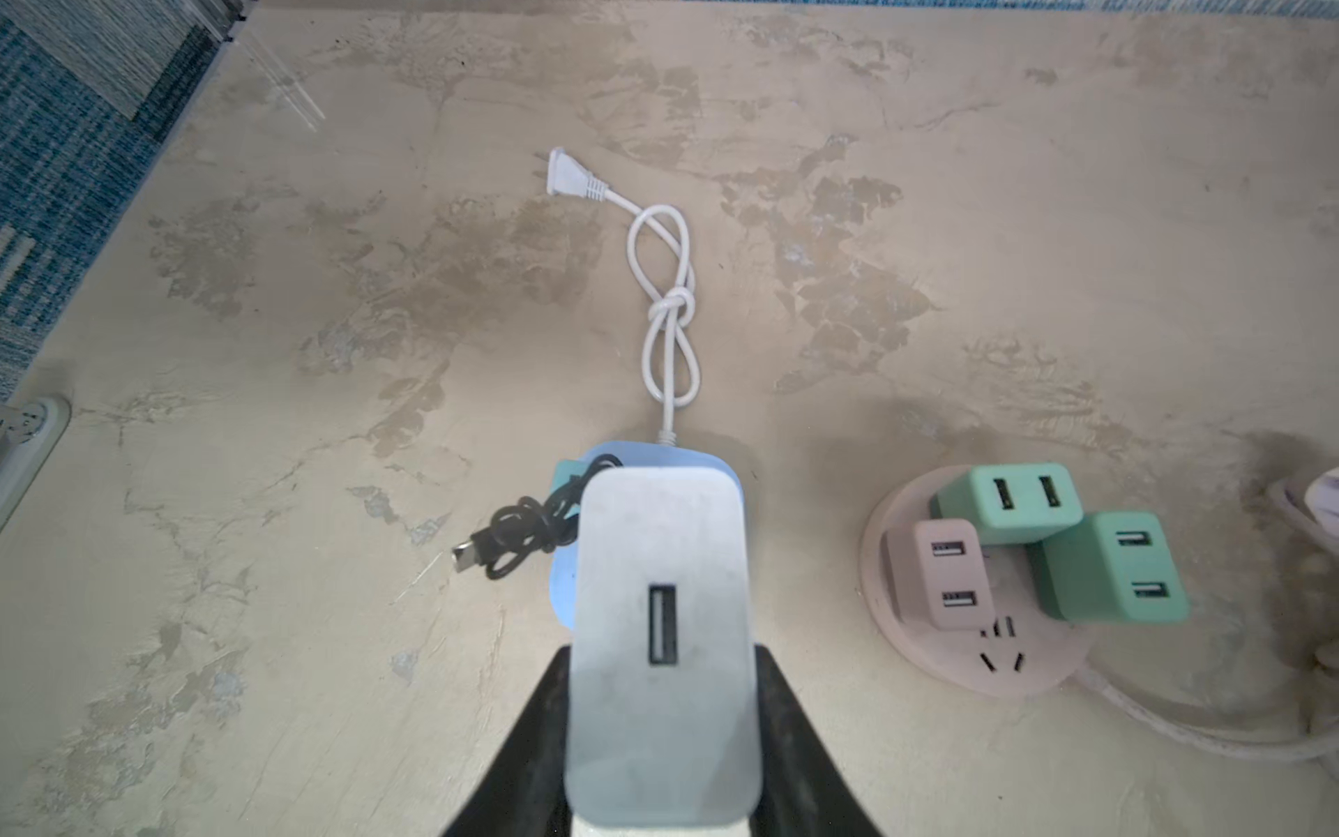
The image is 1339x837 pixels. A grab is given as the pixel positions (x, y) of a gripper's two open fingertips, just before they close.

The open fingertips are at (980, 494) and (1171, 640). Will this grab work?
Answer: No

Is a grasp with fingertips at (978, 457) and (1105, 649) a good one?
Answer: Yes

